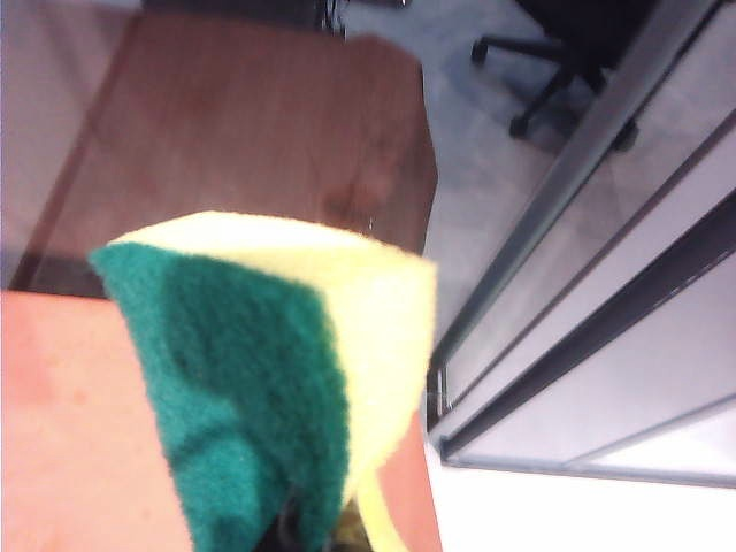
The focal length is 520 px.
Which of point (213, 498) and point (269, 25) is the camera farther from?

point (269, 25)

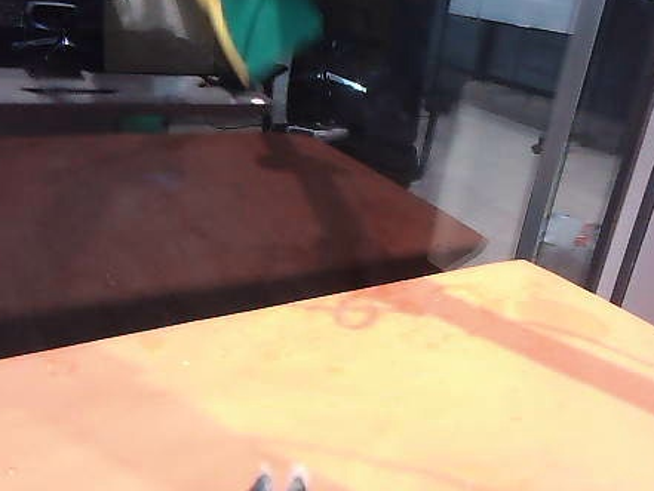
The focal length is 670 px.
Which of point (595, 269) and point (410, 473) is the camera farther from?

point (595, 269)

